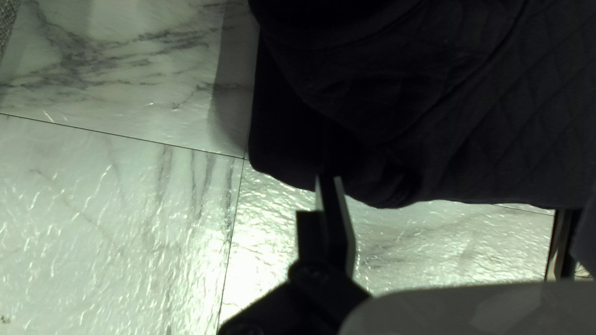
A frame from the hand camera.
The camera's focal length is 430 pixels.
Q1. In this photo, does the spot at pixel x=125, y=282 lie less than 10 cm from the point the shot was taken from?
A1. Nope.

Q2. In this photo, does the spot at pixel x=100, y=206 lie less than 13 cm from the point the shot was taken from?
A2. Nope.

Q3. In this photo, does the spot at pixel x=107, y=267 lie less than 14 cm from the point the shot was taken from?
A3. Nope.

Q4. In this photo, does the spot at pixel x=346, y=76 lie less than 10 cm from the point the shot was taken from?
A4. Nope.

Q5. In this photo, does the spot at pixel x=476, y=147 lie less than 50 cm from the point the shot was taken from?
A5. Yep.

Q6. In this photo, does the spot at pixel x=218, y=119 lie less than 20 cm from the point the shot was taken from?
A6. Nope.

